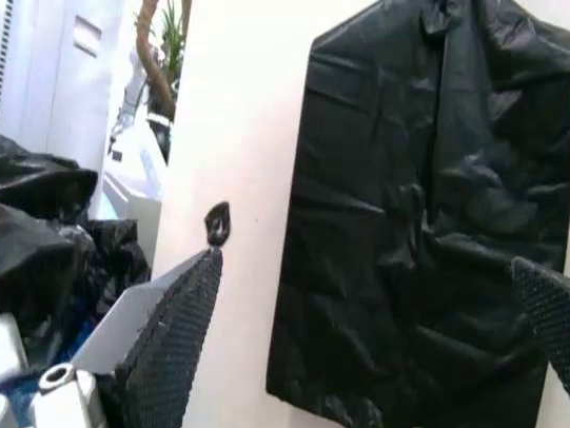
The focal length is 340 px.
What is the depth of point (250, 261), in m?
0.589
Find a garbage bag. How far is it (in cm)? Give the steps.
Position in the image: (434, 174)
Edges: (289, 215), (564, 252)
Span in the image = √((564 − 289)² + (252 − 215)²) = 277 px
Physical span ≈ 30.3 cm
Depth = focal length × physical span ÷ span in the image = 340 × 30.3 ÷ 277 = 37.2 cm
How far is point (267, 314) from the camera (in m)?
0.561
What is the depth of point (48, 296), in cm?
57.8
